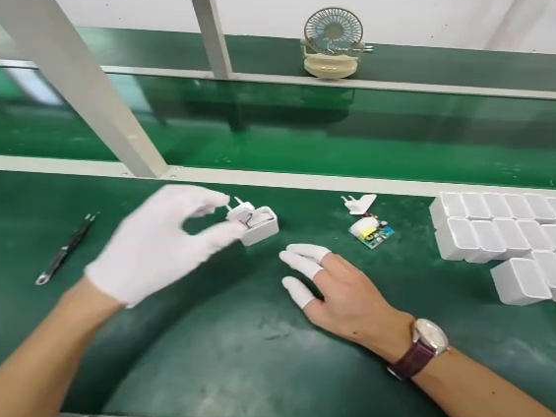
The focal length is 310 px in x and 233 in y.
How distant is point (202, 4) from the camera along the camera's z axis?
0.57 metres

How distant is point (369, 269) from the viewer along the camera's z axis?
17.37 inches

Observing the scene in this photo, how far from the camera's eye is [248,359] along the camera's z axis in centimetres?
40.2

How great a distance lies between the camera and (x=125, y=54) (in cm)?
129.6

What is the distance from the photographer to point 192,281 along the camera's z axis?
0.46 m

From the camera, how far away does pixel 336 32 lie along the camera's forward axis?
25.86 inches

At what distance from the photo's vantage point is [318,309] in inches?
14.76

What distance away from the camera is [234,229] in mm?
303

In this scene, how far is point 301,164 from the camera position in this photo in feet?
5.65

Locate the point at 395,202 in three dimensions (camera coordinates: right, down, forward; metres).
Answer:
(0.200, -0.014, 0.512)

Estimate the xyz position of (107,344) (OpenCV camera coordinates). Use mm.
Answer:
(-183, 188, 426)

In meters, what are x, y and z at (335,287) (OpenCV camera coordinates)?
(0.064, 0.106, 0.354)
